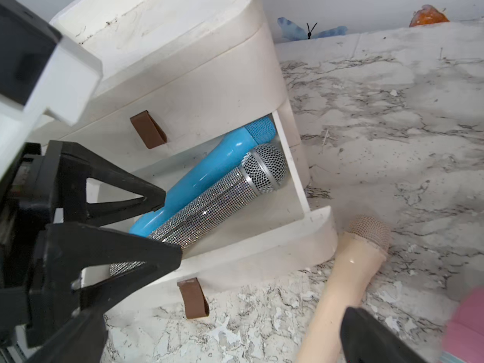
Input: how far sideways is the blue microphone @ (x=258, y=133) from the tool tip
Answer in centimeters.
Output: Right by 4.3 centimeters
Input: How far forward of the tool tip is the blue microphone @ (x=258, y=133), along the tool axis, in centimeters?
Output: Approximately 19.8 centimeters
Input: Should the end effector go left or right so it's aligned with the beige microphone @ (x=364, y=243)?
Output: Right
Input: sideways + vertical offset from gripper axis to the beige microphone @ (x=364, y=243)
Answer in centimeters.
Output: Right by 15.0 centimeters / down by 8.5 centimeters
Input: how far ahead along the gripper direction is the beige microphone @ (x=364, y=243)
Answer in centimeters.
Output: Approximately 14.7 centimeters
